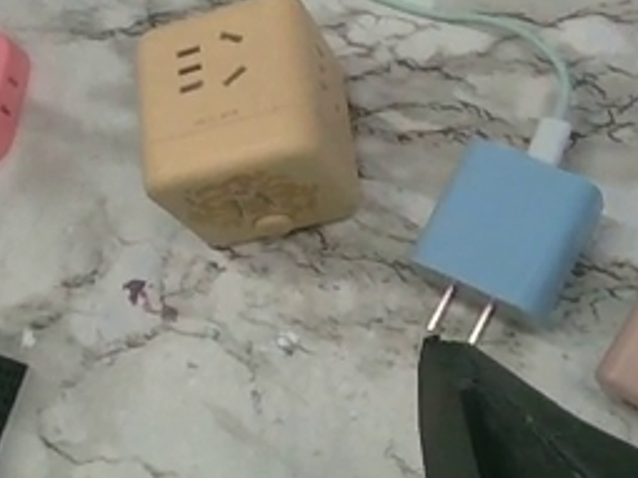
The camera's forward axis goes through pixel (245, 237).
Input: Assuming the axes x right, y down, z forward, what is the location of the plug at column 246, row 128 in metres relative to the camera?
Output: (0.000, -0.031, 0.285)
